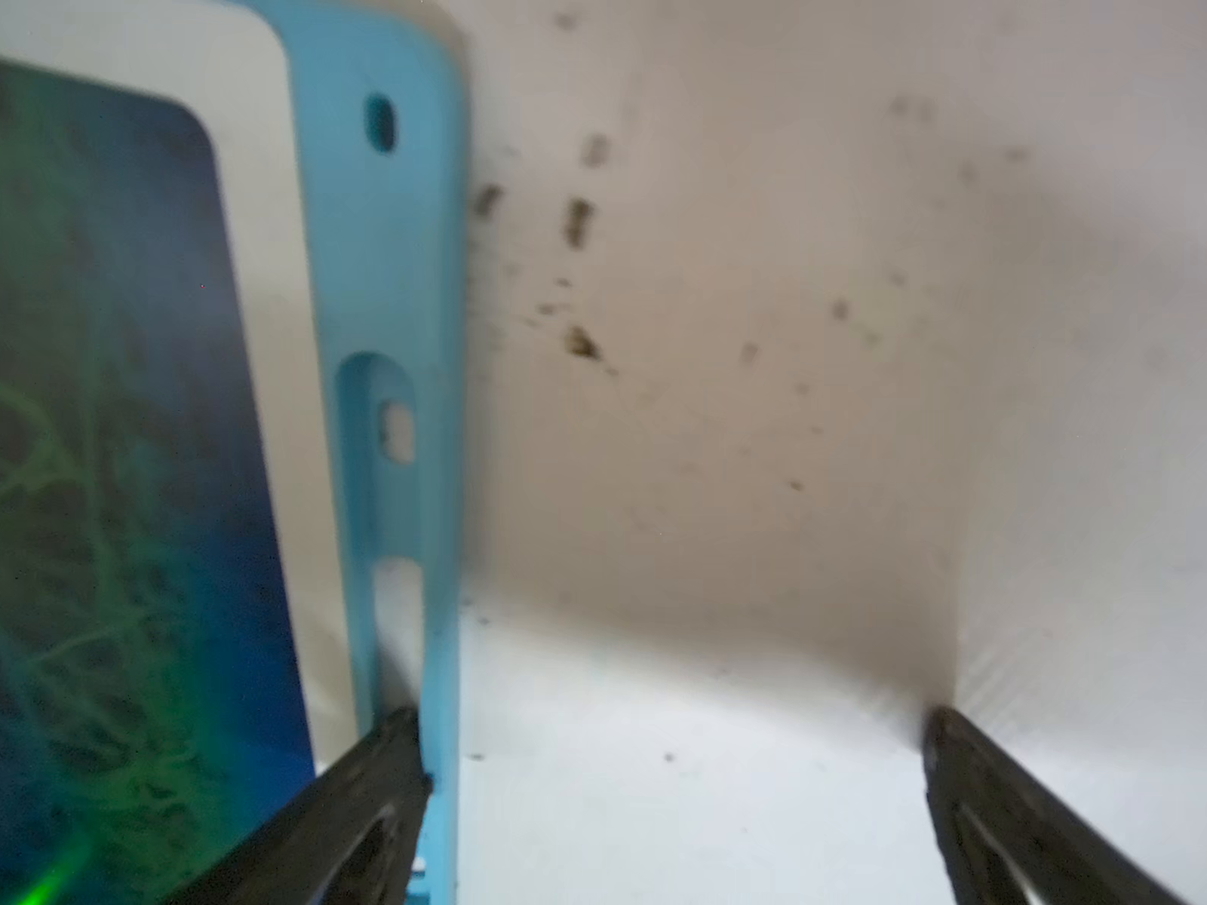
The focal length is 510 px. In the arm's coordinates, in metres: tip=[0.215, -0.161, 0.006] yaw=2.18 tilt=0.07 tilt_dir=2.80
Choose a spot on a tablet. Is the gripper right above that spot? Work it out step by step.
Tablet: pixel (143, 513)
Spot straight below the gripper: (675, 735)
Offset right in the picture ~ -0.081 m
Offset up in the picture ~ 0.045 m
Picture right, in the arm's axes = (cos(yaw), sin(yaw)) = (cos(2.18), sin(2.18)) = (-0.572, 0.820)
Picture up, in the arm's axes = (-sin(yaw), cos(yaw)) = (-0.820, -0.572)
Move = offset right * picture right + offset up * picture up = -0.081 * (-0.572, 0.820) + 0.045 * (-0.820, -0.572) = (0.009, -0.092) m
Goal = tip + move = (0.215, -0.161) + (0.009, -0.092) = (0.224, -0.253) m
Length of the move = sqrt(0.009**2 + (-0.092)**2) = 0.092 m
Lined up (within 0.02 m)? 0.092 >= 0.02, so no
